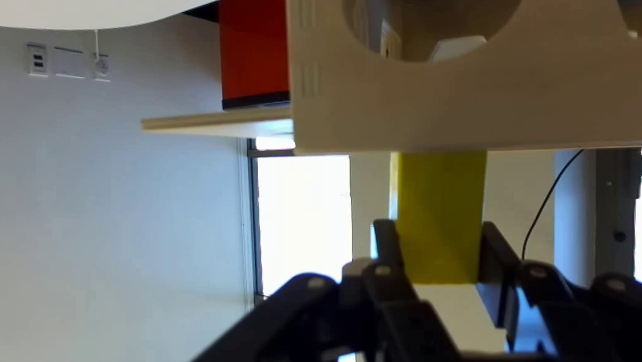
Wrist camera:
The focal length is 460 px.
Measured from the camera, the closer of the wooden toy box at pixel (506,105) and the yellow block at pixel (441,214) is the wooden toy box.
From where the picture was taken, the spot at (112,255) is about 2165 mm away.
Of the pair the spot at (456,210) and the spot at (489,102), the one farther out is the spot at (456,210).
